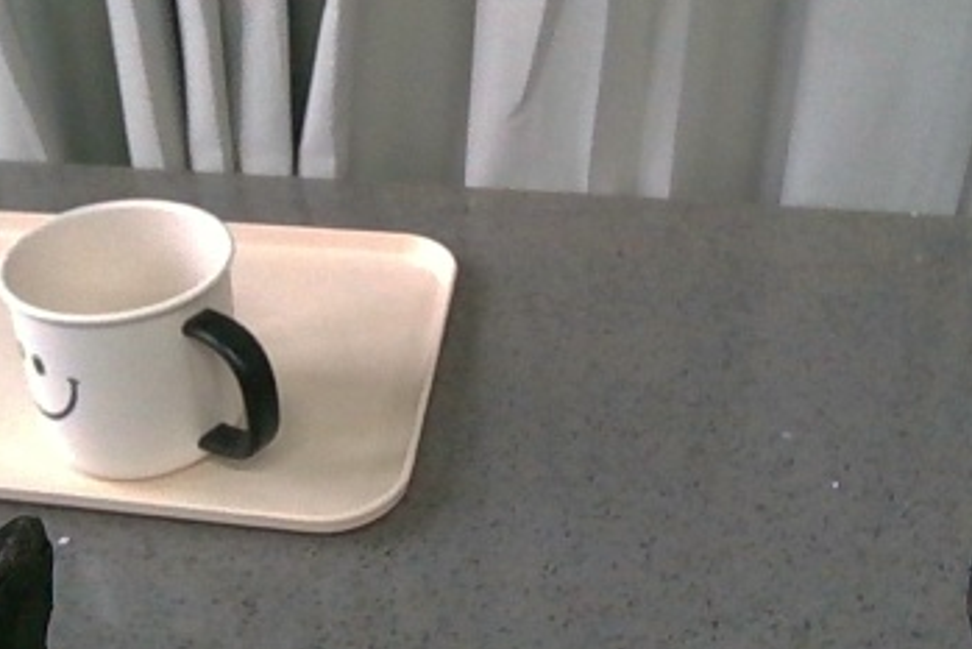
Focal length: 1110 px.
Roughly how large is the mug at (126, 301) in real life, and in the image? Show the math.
True size ≈ 12.1 cm
Endpoints: (98, 205), (176, 469)
Apparent size = sqrt((176 - 98)^2 + (469 - 205)^2) = 275 px
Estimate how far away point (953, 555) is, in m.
0.42
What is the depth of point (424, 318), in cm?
56.0
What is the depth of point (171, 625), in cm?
39.8
